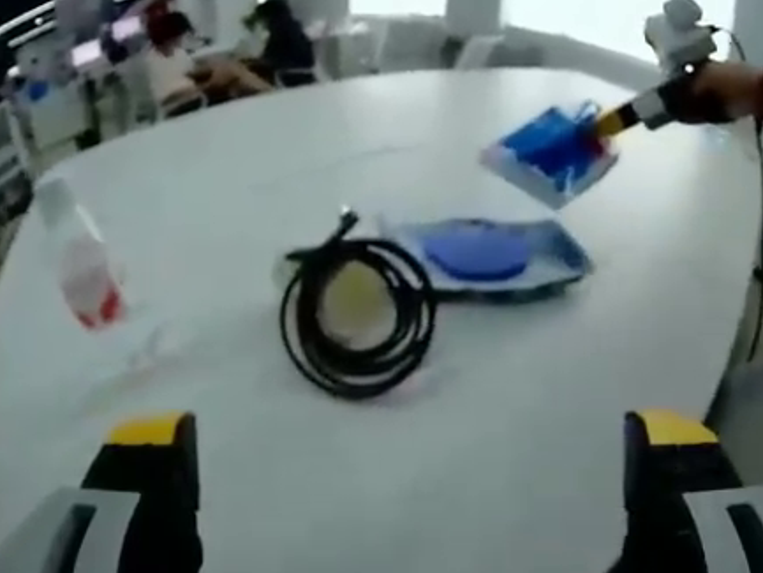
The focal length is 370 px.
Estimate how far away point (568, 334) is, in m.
0.303
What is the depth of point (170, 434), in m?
0.074
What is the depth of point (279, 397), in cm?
24.6
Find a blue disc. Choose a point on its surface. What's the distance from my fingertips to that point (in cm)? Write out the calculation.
Where the fingertips would meet: at (400, 403), depth: about 12.4 cm
Blue disc: at (476, 251), depth: about 37.4 cm
Ahead = object depth - fingertip depth = 37.4 - 12.4 = 25.0 cm
Right of the fingertips: about 7.2 cm
Down from the fingertips: about -5.9 cm
Distance = sqrt(ahead^2 + right^2 + down^2) = sqrt(25.0^2 + 7.2^2 + (-5.9)^2) = 26.7 cm
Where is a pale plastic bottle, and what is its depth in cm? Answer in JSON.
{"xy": [94, 293], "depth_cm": 19.1}
